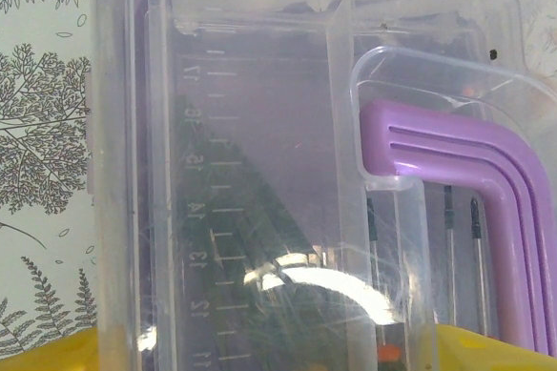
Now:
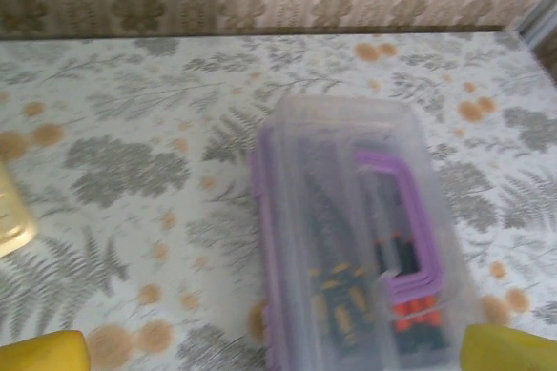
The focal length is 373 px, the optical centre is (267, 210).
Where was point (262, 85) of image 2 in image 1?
out of view
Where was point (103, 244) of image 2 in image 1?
[70, 289]
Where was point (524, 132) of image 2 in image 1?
out of view
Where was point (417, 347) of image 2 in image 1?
out of view
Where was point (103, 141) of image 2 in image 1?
[17, 55]
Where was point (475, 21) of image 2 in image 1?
out of view
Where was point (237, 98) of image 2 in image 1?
out of view
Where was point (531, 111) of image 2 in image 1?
out of view
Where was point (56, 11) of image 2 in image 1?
out of view
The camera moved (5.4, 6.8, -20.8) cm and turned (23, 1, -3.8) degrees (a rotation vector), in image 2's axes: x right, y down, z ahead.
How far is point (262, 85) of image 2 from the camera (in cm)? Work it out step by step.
Match in image 1: out of view, so can't triangulate
Depth: about 49.7 cm
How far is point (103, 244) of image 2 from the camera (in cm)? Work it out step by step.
Match in image 1: (70, 289)
Lens distortion: small
With the camera's turn undone = (70, 289) rotated by (-23, -1, 3.8) degrees = (13, 455)
Shift in y = 455 - 244 = 211 px
Pixels from centre = 455 - 210 = 245 px
Depth = (focal length * move down - pixels from centre * move ahead) / shift = (373 * 6.8 - 245 * (-20.8)) / 211 = (2536.4 - (-5096)) / 211 = 7632.4 / 211 = 36.2 cm
